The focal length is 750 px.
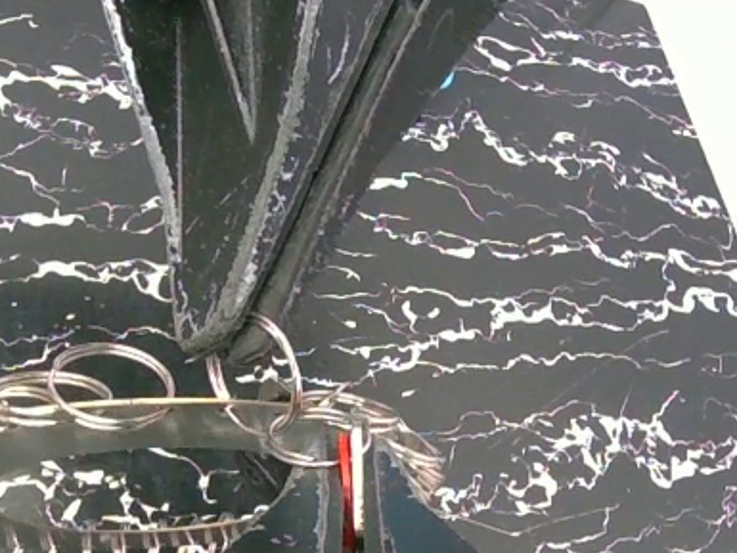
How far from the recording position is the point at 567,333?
58.1 centimetres

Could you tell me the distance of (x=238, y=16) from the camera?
0.432 ft

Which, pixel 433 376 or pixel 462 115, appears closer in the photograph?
pixel 433 376

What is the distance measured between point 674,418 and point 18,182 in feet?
1.65

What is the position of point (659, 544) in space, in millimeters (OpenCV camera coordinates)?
(209, 192, 521)

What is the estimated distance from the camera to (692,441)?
585mm

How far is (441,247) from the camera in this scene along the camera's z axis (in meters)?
0.57

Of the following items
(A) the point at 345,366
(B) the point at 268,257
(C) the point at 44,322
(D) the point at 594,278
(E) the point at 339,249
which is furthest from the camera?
(D) the point at 594,278

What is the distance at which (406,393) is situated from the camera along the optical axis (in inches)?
19.36

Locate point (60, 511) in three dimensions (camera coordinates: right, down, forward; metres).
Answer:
(-0.156, 0.119, 0.367)

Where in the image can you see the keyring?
[154,408]

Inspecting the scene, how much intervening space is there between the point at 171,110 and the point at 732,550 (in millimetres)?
564

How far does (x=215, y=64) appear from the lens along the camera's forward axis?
0.458 feet

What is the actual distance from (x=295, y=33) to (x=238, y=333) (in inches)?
1.95

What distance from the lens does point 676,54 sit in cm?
83.8

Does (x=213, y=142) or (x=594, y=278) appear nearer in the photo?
(x=213, y=142)

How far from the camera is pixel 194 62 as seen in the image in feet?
0.47

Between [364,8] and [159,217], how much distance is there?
1.253 feet
